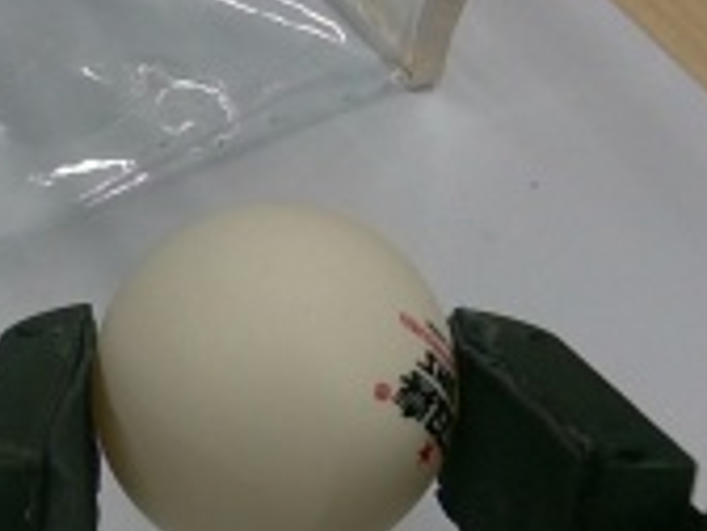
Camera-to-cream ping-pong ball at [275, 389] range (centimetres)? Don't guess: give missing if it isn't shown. approximately 7.7 centimeters
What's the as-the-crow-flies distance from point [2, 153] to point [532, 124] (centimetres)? approximately 15.6 centimeters
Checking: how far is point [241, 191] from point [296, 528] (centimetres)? approximately 17.2 centimeters
